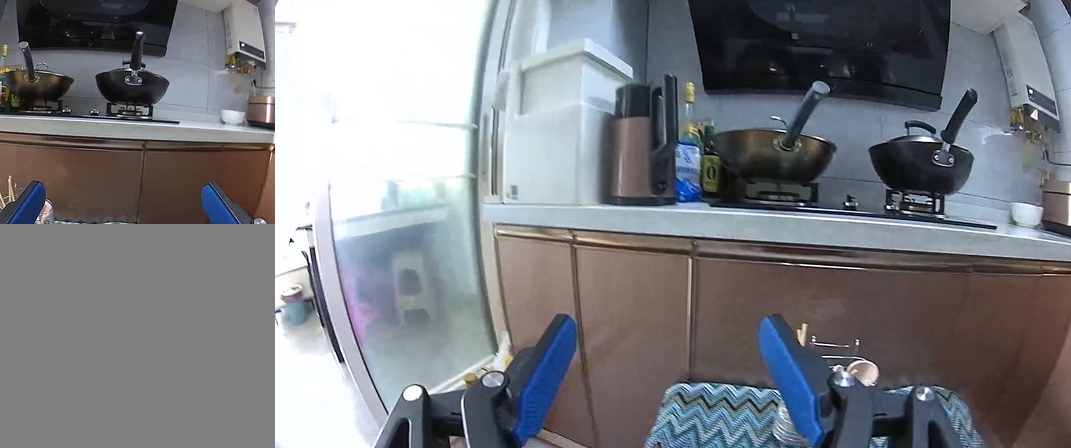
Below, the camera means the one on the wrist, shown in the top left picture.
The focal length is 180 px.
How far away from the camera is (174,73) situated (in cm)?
114.4

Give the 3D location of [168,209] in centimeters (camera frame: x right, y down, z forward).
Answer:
(11.3, 33.0, 56.0)

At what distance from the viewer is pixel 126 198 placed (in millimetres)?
528

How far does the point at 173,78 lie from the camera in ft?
3.755

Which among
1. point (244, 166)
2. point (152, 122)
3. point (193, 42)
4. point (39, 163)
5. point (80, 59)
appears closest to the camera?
point (39, 163)

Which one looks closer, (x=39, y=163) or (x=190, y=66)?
(x=39, y=163)

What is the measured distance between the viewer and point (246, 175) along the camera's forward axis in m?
0.628

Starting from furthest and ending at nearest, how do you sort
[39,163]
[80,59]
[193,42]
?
[193,42] → [80,59] → [39,163]

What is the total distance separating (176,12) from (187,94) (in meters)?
0.580

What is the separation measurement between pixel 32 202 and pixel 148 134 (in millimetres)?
445

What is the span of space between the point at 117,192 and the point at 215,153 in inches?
14.01

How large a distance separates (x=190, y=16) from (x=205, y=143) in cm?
99.7

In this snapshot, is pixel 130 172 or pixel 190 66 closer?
pixel 130 172

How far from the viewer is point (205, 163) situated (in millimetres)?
579

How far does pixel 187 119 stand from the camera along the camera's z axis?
117.1cm

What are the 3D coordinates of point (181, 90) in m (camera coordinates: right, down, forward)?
(0.286, -0.137, 1.158)

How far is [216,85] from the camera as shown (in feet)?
3.969

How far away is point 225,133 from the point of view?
58.2 cm

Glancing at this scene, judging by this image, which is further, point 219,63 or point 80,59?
point 219,63

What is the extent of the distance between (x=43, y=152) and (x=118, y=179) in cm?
23.7

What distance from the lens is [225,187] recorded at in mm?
608

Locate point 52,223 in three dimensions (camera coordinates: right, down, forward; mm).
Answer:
(-209, 275, 359)

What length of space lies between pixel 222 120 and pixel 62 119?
1050 millimetres
